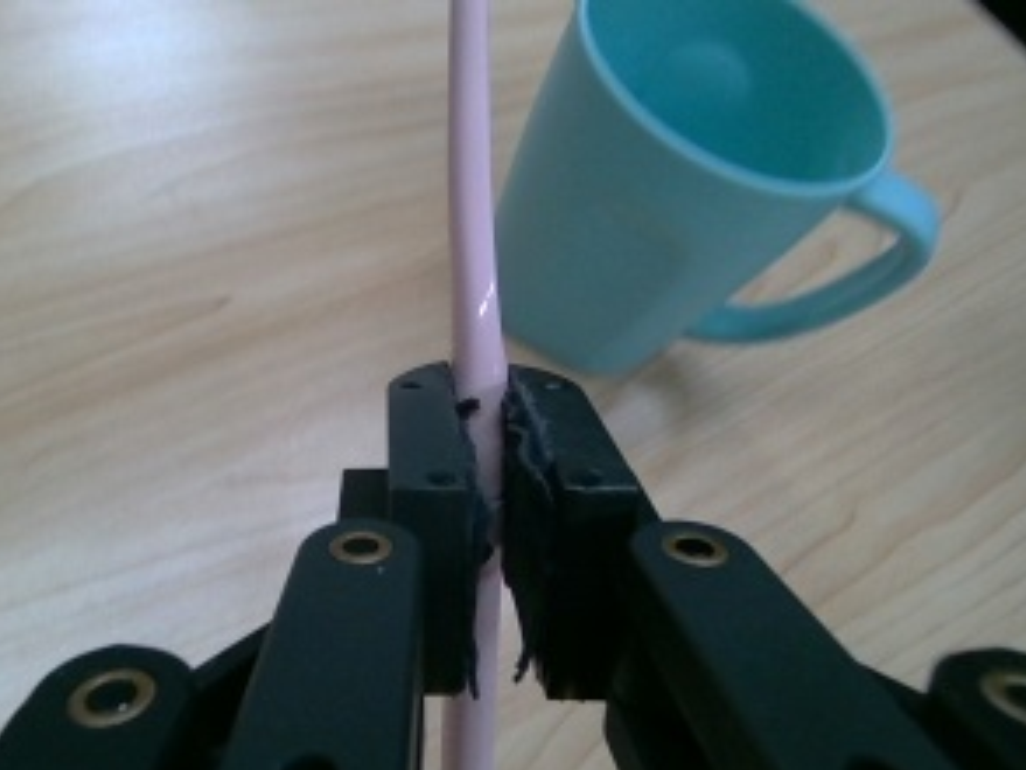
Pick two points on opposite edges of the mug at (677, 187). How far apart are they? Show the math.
Real size ≈ 10.7 cm
Edge pixels: (505, 187), (915, 187)
Size in the image = 915 - 505 = 410 px
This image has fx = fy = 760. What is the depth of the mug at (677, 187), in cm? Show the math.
Distance from the camera = focal length * real size / size in the image = 760 * 10.7 / 410 = 19.8 cm
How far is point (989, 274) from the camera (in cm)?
34.6
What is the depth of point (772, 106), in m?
0.231
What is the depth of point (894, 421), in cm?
28.9
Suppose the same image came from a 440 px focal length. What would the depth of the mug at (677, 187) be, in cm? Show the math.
Distance from the camera = focal length * real size / size in the image = 440 * 10.7 / 410 = 11.5 cm
